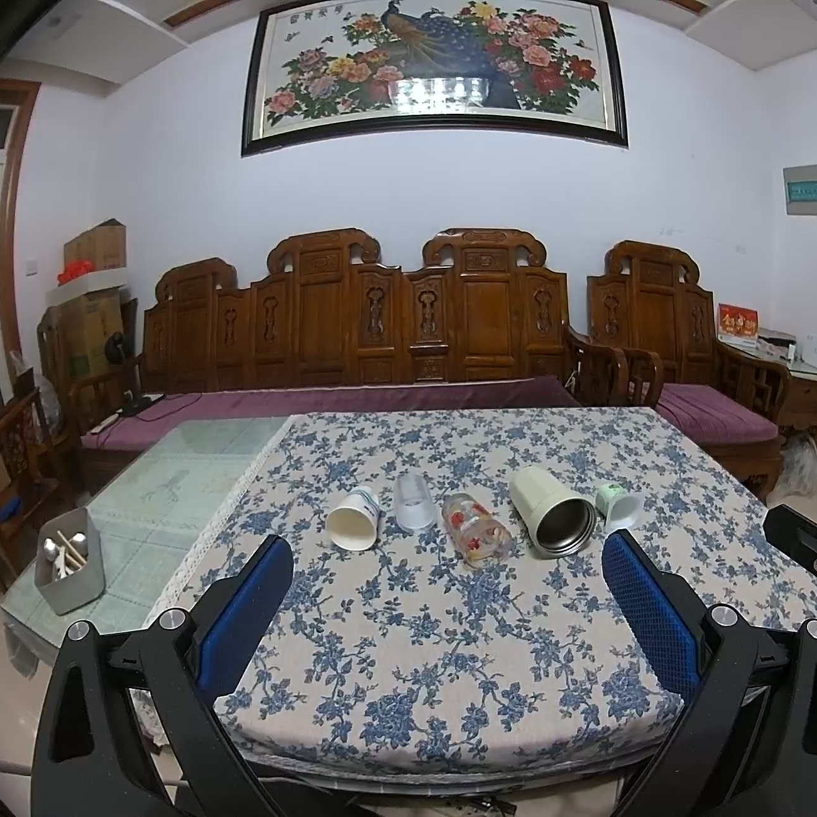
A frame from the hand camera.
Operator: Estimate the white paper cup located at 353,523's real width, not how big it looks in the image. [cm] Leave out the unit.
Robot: 6.8
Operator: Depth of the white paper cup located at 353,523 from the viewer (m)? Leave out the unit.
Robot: 0.496
